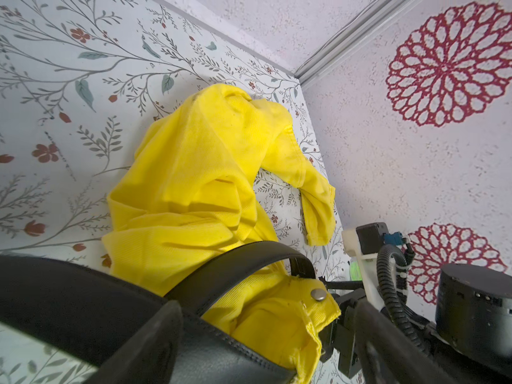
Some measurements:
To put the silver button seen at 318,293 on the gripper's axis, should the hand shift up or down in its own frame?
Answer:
down
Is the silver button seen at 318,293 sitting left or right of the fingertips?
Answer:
right
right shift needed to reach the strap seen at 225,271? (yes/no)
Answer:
no
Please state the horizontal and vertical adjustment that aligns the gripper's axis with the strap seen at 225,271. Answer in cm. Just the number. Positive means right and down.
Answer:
(-3.7, 4.3)
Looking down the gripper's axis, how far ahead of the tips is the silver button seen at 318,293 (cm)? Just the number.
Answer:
8.6
